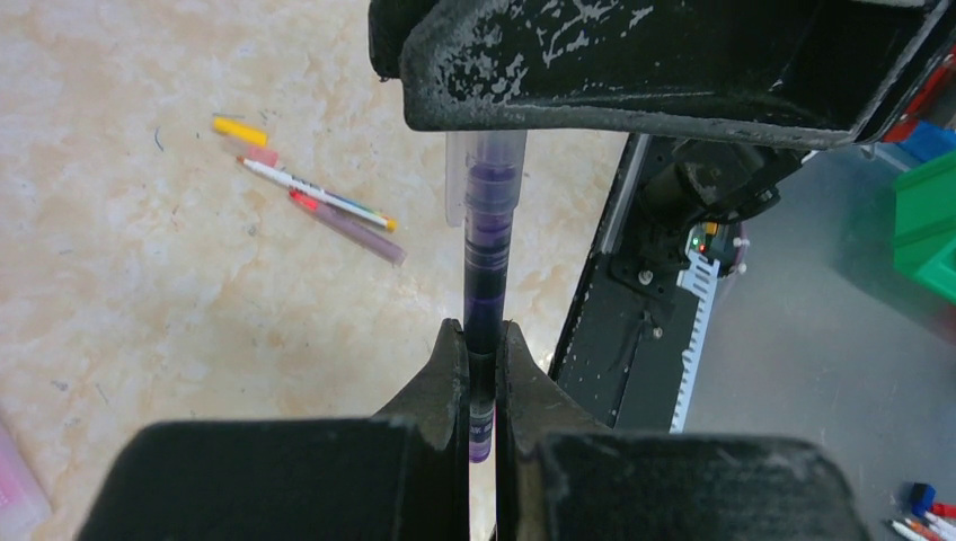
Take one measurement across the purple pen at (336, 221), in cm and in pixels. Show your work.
True size ≈ 10.4 cm
Opposite edges: (289, 194), (404, 259)
Size in the image = √((404 - 289)² + (259 - 194)²) = 132 px
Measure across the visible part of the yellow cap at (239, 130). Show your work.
True size ≈ 4.3 cm
Opposite edges: (213, 121), (267, 140)
Size in the image = √((267 - 213)² + (140 - 121)²) = 57 px
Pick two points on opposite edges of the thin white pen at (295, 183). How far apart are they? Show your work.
True size ≈ 13.6 cm
Opposite edges: (236, 158), (395, 228)
Size in the image = √((395 - 236)² + (228 - 158)²) = 174 px
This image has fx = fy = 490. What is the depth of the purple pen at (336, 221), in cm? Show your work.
Depth = focal length × true size / size in the image = 490 × 10.4 / 132 = 38.6 cm
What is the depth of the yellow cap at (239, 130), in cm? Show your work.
Depth = focal length × true size / size in the image = 490 × 4.3 / 57 = 37.0 cm
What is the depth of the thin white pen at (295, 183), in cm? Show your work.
Depth = focal length × true size / size in the image = 490 × 13.6 / 174 = 38.3 cm
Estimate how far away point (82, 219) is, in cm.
34.2
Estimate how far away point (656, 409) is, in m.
0.429
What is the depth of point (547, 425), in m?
0.075
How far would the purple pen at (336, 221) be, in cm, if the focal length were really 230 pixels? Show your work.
Depth = focal length × true size / size in the image = 230 × 10.4 / 132 = 18.1 cm
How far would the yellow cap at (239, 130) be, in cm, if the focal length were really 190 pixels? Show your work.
Depth = focal length × true size / size in the image = 190 × 4.3 / 57 = 14.3 cm
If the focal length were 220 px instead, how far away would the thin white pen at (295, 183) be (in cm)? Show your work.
Depth = focal length × true size / size in the image = 220 × 13.6 / 174 = 17.2 cm
